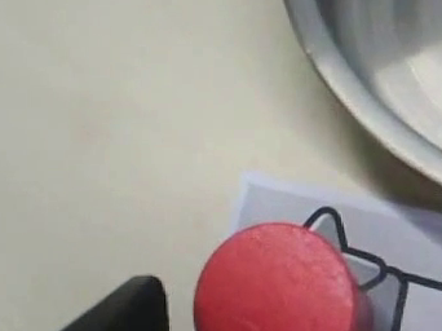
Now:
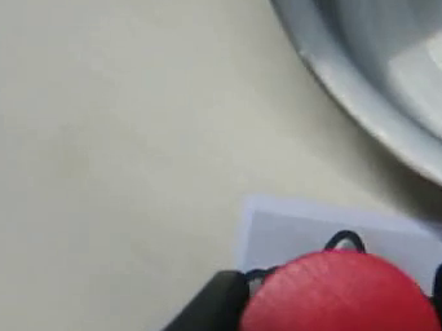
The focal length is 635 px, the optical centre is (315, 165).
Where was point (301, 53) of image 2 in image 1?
[308, 52]
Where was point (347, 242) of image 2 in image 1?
[327, 217]
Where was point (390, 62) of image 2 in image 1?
[377, 74]
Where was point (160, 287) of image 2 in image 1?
[164, 244]
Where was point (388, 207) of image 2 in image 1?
[365, 192]
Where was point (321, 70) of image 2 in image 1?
[322, 68]
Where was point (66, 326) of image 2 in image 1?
[77, 271]
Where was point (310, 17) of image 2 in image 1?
[318, 25]
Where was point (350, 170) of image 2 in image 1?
[336, 159]
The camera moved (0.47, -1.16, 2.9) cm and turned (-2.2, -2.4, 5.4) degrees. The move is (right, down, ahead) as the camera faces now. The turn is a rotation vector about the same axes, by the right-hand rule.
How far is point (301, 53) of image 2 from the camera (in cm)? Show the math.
Same point in image 1: (308, 52)
Lens distortion: small
With the camera's turn undone = (308, 52) rotated by (2.2, 2.4, -5.4) degrees = (323, 27)
Parallax in y = 27 − 53 = -26 px
Pixels from centre = 27 − 165 = -138 px
Depth = (focal length × move down − pixels from centre × move ahead) / parallax = (635 × (-1.16) − (-138) × 2.9) / (-26) = (-736.6 − (-400.2)) / (-26) = -336.4 / (-26) = 12.9 cm
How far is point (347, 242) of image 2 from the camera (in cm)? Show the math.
Same point in image 1: (327, 217)
Lens distortion: small
With the camera's turn undone = (327, 217) rotated by (2.2, 2.4, -5.4) degrees = (357, 190)
Parallax in y = 190 − 242 = -52 px
Pixels from centre = 190 − 165 = 25 px
Depth = (focal length × move down − pixels from centre × move ahead) / parallax = (635 × (-1.16) − 25 × 2.9) / (-52) = (-736.6 − 72.5) / (-52) = -809.1 / (-52) = 15.6 cm
